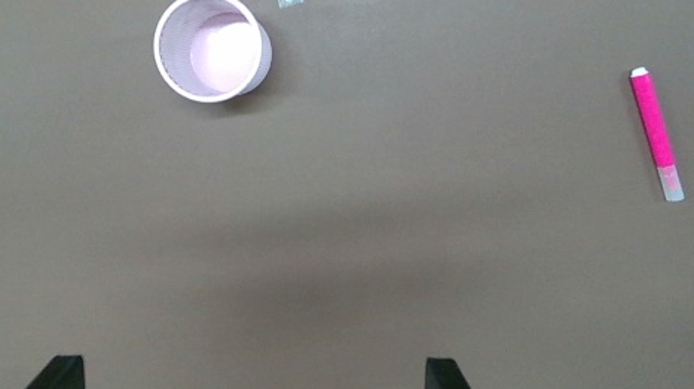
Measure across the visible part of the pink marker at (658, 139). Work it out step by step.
Actual size ≈ 13.2 cm
Edge pixels: (638, 69), (676, 200)
Size in pixels = √((676 - 638)² + (200 - 69)²) = 136 px
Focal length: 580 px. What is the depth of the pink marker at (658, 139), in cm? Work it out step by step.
Depth = focal length · actual size / size in pixels = 580 · 13.2 / 136 = 56.3 cm
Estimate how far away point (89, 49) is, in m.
0.563
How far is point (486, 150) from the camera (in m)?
0.551
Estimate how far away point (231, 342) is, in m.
0.596
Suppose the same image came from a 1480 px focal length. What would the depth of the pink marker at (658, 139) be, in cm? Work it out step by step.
Depth = focal length · actual size / size in pixels = 1480 · 13.2 / 136 = 143.6 cm
